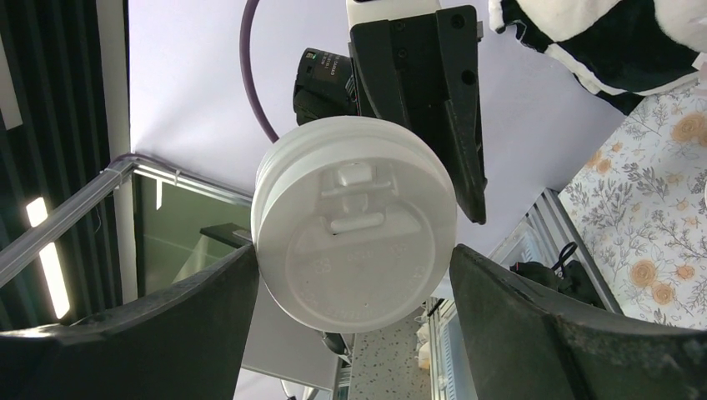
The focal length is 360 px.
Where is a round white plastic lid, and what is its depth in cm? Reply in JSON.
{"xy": [354, 212], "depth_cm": 12.9}
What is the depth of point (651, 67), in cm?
48.6
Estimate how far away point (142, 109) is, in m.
0.80
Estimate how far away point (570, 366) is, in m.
0.06
